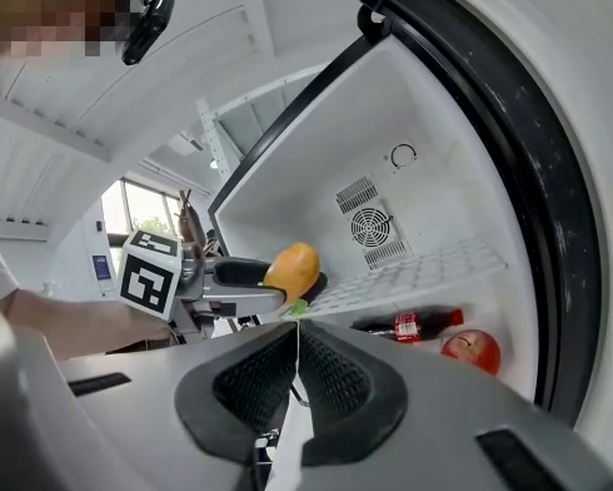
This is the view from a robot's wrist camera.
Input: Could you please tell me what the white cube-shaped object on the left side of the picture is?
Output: It is a white cube with black-and-white square marker patterns on its faces.
Input: Check whether the cola bottle at x=409, y=322 lies at a greater depth than pixel x=428, y=148. Answer yes or no.
Output: Yes.
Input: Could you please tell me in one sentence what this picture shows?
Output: The picture shows a gripper's view of an open white refrigerator holding a few items, while another gripper on the left holds a yellow-orange fruit.
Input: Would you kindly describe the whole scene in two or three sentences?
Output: A wide-angle camera looks past dark gripper fingers into an open, white-lined refrigerator with a wire shelf and a round vent on its wall. A bottle of dark drink with a red label and a round red item lie inside, and a second gripper with a black-and-white marker cube holds a yellow-orange fruit. Behind it is a bright room with a white ceiling and a window, and part of a person's arm is visible at the left.
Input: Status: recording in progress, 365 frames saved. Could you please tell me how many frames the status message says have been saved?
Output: 365 frames.
Input: Depth reading at pixel x=273, y=376?
Output: 0.082 m or so.
